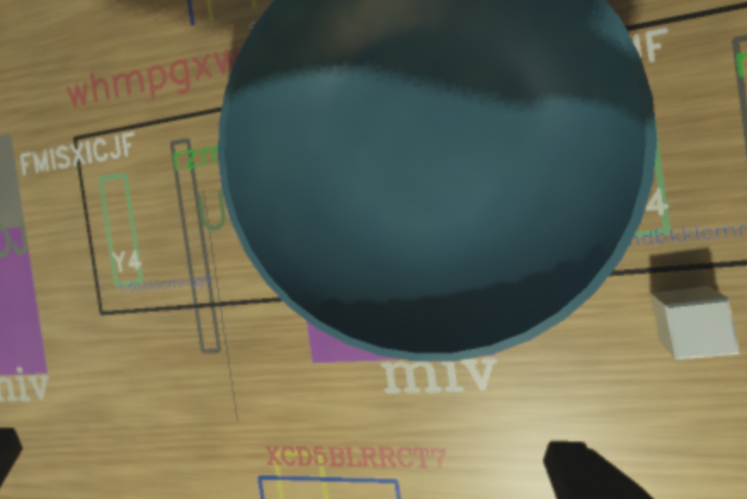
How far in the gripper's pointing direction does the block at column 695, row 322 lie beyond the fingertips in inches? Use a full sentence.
The axial distance from the jaws to the block at column 695, row 322 is 2.4 in.
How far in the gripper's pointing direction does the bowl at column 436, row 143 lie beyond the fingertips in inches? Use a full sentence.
The axial distance from the jaws to the bowl at column 436, row 143 is 4.7 in.
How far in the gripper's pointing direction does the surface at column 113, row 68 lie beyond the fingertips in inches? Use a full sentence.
The axial distance from the jaws to the surface at column 113, row 68 is 6.9 in.
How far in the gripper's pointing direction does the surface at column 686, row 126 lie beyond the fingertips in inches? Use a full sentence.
The axial distance from the jaws to the surface at column 686, row 126 is 4.1 in.
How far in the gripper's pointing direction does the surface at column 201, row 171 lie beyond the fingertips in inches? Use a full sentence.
The axial distance from the jaws to the surface at column 201, row 171 is 5.7 in.
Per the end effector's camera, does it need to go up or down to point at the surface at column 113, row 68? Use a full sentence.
In the wrist camera image, pointing straight at the surface at column 113, row 68 requires the gripper to move up.
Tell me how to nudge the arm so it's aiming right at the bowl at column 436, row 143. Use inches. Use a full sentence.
Lining up the fingers on the bowl at column 436, row 143 means moving them 1.9 in to the right and 0.6 in up.
